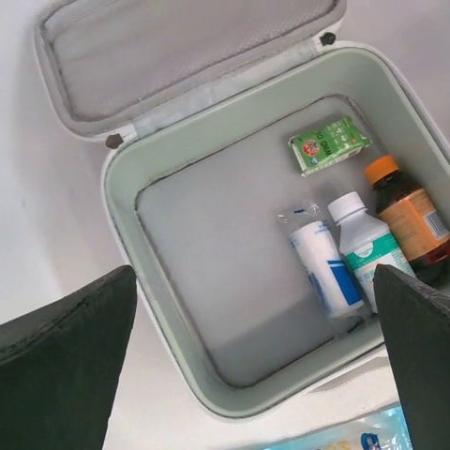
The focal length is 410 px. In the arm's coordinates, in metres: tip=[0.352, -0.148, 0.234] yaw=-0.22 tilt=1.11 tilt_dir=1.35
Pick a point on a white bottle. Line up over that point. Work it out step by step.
White bottle: pixel (369, 248)
Where the gripper would land: (257, 301)
Error right in the image ≈ 0.091 m
Error up in the image ≈ 0.040 m
Image right, in the arm's axes = (cos(yaw), sin(yaw)) = (cos(-0.22), sin(-0.22)) = (0.976, -0.218)
Image up, in the arm's axes = (-sin(yaw), cos(yaw)) = (0.218, 0.976)
Move = error right * image right + error up * image up = 0.091 * (0.976, -0.218) + 0.040 * (0.218, 0.976) = (0.098, 0.019) m
Target = tip + move = (0.352, -0.148) + (0.098, 0.019) = (0.450, -0.129) m
Length of the move = sqrt(0.098^2 + 0.019^2) = 0.100 m
Lined up before moving (within 0.02 m)? 0.100 >= 0.02, so no
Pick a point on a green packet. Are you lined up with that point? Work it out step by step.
Green packet: pixel (325, 145)
Where the gripper would land: (257, 301)
Error right in the image ≈ 0.062 m
Error up in the image ≈ 0.137 m
Image right, in the arm's axes = (cos(yaw), sin(yaw)) = (cos(-0.22), sin(-0.22)) = (0.976, -0.218)
Image up, in the arm's axes = (-sin(yaw), cos(yaw)) = (0.218, 0.976)
Move = error right * image right + error up * image up = 0.062 * (0.976, -0.218) + 0.137 * (0.218, 0.976) = (0.090, 0.120) m
Target = tip + move = (0.352, -0.148) + (0.090, 0.120) = (0.442, -0.028) m
Length of the move = sqrt(0.090^2 + 0.120^2) = 0.150 m
Lined up (within 0.02 m)? 0.150 >= 0.02, so no
